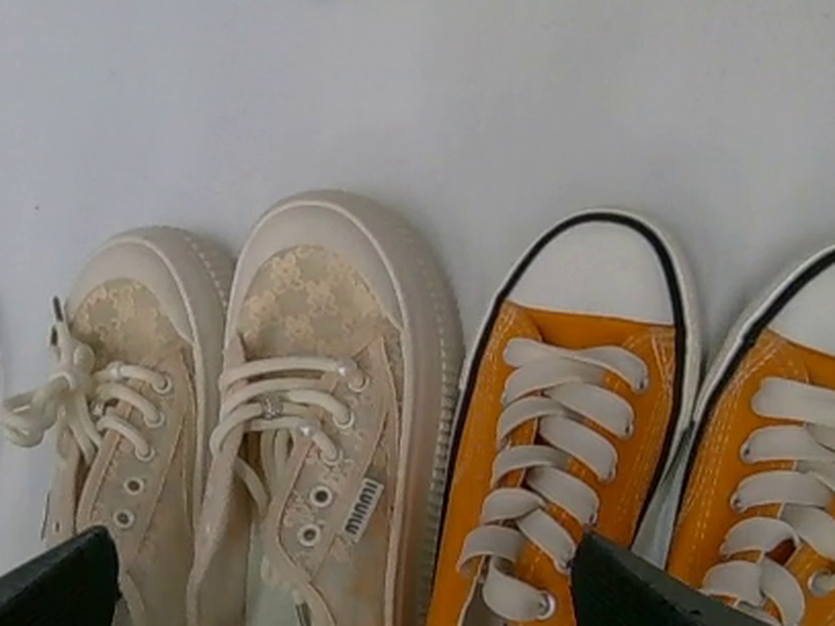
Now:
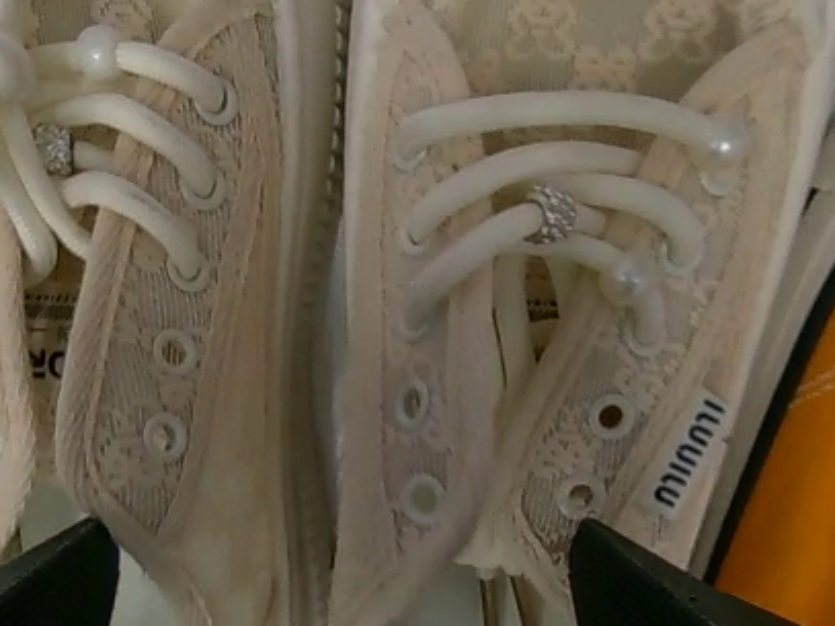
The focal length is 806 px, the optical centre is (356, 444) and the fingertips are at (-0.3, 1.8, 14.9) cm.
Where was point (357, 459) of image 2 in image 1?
[198, 519]
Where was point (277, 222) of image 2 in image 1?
[195, 433]
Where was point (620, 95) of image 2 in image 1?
[305, 357]
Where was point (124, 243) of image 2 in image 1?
[114, 441]
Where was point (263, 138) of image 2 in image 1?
[184, 398]
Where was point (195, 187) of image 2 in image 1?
[150, 419]
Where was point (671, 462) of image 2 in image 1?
[352, 512]
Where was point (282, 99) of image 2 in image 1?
[196, 382]
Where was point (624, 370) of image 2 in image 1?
[323, 472]
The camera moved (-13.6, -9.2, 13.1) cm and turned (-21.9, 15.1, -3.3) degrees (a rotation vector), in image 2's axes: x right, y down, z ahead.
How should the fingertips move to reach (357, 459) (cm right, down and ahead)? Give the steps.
Match in image 1: (198, 519)
Lens distortion: small
Without the rotation = (198, 519) rotated by (21.9, -15.1, 3.3) degrees = (-51, 176)
Disparity in x = -51 − 357 = -408 px
Pixels from centre = -51 − 356 = -407 px
Depth = (focal length × move right − pixels from centre × move ahead) / disparity = (806 × (-13.6) − (-407) × 13.1) / (-408) = (-10961.6 − (-5331.7)) / (-408) = -5629.9 / (-408) = 13.8 cm
Right of the camera = (x − centre x) × depth / focal length = (357 − 356) × 13.8 / 806 = 0.0 cm
Down from the camera = (y − centre y) × depth / focal length = (459 − 444) × 13.8 / 806 = 0.3 cm
Offset = (right, down, depth) − fingertips = (0.0, 0.3, 13.8) − (-0.3, 1.8, 14.9) = (0.3, -1.5, -1.1) cm
Between the fingers? maybe
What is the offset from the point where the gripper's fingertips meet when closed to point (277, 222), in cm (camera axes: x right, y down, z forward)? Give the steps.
Match in image 1: (195, 433)
Lens distortion: small
Without the rotation = (195, 433) rotated by (21.9, -15.1, 3.3) degrees = (-63, 68)
Disparity in x = -63 − 277 = -340 px
Pixels from centre = -63 − 356 = -419 px
Depth = (focal length × move right − pixels from centre × move ahead) / disparity = (806 × (-13.6) − (-419) × 13.1) / (-340) = (-10961.6 − (-5488.9)) / (-340) = -5472.7 / (-340) = 16.1 cm
Right of the camera = (x − centre x) × depth / focal length = (277 − 356) × 16.1 / 806 = -1.6 cm
Down from the camera = (y − centre y) × depth / focal length = (222 − 444) × 16.1 / 806 = -4.4 cm
Offset = (right, down, depth) − fingertips = (-1.6, -4.4, 16.1) − (-0.3, 1.8, 14.9) = (-1.3, -6.2, 1.2) cm
Between the fingers? no
